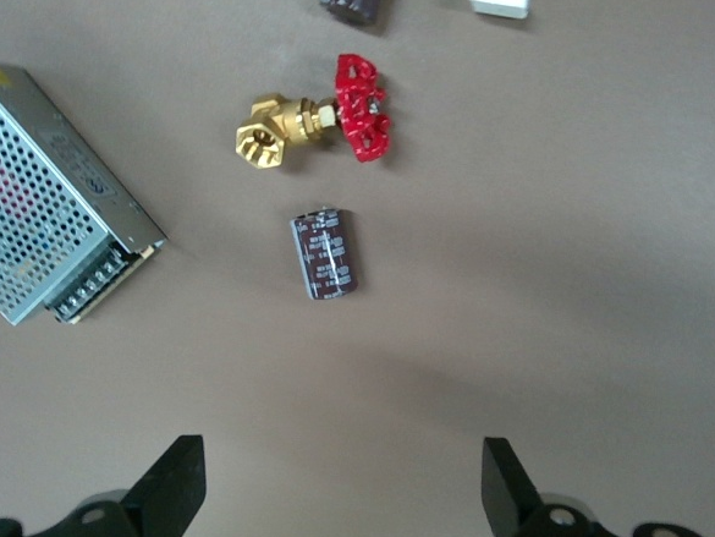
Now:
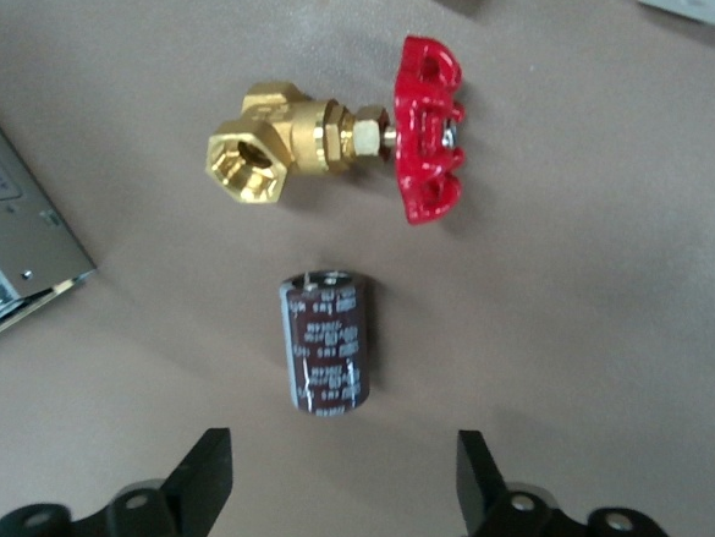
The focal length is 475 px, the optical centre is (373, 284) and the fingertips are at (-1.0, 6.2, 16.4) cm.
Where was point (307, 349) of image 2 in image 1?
[312, 255]
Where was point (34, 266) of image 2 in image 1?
[133, 235]
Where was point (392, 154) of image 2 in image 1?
[341, 122]
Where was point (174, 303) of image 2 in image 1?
[222, 252]
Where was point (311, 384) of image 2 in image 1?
[317, 278]
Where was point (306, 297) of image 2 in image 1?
[306, 221]
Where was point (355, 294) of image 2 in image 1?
[337, 216]
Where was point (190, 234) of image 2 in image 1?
[227, 202]
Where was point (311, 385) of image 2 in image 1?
[317, 278]
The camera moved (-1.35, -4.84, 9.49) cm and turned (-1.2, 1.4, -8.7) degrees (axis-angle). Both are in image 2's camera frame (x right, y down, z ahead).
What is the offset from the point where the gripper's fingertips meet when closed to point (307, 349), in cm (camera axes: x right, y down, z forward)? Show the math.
Match in image 1: (312, 255)
Lens distortion: small
With the camera's turn undone = (312, 255) rotated by (1.2, -1.4, 8.7) degrees = (306, 235)
Shift in y = 235 - 349 = -114 px
Pixels from centre = 235 - 284 = -49 px
Depth = (focal length * move down - pixels from centre * move ahead) / shift = (475 * (-4.84) - (-49) * 9.49) / (-114) = (-2299 - (-465.01)) / (-114) = -1833.99 / (-114) = 16.1 cm
Right of the camera = (x - centre x) * depth / focal length = (307 - 373) * 16.1 / 475 = -2.2 cm
Down from the camera = (y - centre y) * depth / focal length = (349 - 284) * 16.1 / 475 = 2.2 cm
From the fingertips = (right, down, depth) - fingertips = (-2.2, 2.2, 16.1) - (-1.0, 6.2, 16.4) = (-1.2, -4.0, -0.3) cm
Would the fingertips close on that exact spot? no
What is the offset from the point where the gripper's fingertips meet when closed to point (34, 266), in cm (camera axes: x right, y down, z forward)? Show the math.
Match in image 1: (133, 235)
Lens distortion: small
With the camera's turn undone = (133, 235) rotated by (1.2, -1.4, 8.7) degrees = (129, 187)
Shift in x = 129 - 34 = 95 px
Pixels from centre = 129 - 373 = -244 px
Depth = (focal length * move right - pixels from centre * move ahead) / shift = (475 * (-1.35) - (-244) * 9.49) / 95 = (-641.25 - (-2315.56)) / 95 = 1674.31 / 95 = 17.6 cm
Right of the camera ~ -12.7 cm
Down from the camera ~ -0.7 cm
From the fingertips = (right, down, depth) - fingertips = (-12.7, -0.7, 17.6) - (-1.0, 6.2, 16.4) = (-11.7, -6.9, 1.2) cm
Would the fingertips close on that exact spot? no
